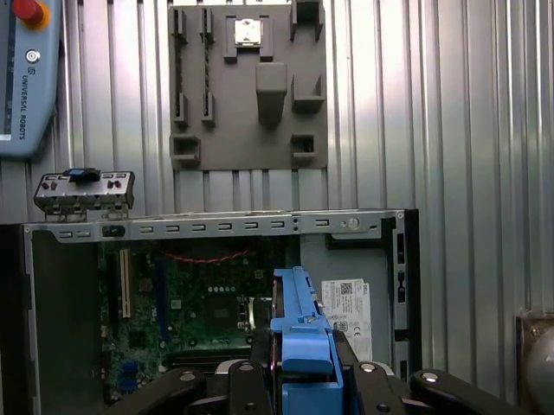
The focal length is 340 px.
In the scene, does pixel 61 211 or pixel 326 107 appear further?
pixel 326 107

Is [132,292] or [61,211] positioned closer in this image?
[61,211]

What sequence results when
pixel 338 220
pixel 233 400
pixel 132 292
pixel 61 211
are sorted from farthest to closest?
pixel 132 292 → pixel 61 211 → pixel 338 220 → pixel 233 400

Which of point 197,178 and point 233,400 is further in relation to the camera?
point 197,178

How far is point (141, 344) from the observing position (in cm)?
44.4

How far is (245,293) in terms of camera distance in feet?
1.463

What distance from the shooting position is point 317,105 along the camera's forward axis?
0.432 m

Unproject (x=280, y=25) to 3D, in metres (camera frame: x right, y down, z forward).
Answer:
(0.005, -0.246, 0.448)

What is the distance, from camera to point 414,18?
461 millimetres

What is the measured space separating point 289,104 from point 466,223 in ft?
0.950

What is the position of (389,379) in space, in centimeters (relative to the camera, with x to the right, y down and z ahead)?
(3.6, 5.3, 10.8)

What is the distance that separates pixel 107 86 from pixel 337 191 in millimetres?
338

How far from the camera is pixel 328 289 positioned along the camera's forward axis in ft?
1.002

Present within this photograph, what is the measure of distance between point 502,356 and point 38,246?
0.579m

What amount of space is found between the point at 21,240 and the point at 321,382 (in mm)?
292

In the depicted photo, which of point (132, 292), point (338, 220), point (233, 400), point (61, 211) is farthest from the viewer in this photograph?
point (132, 292)

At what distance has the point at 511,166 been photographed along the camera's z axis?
465mm

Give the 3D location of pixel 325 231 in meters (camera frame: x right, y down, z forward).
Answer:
(0.040, 0.016, 0.290)

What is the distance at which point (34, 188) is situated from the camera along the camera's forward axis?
0.453 metres

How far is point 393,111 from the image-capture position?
18.16 inches

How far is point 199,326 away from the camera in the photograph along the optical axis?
1.464 feet

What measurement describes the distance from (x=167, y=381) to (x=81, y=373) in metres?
0.382

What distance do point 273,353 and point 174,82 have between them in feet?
1.334
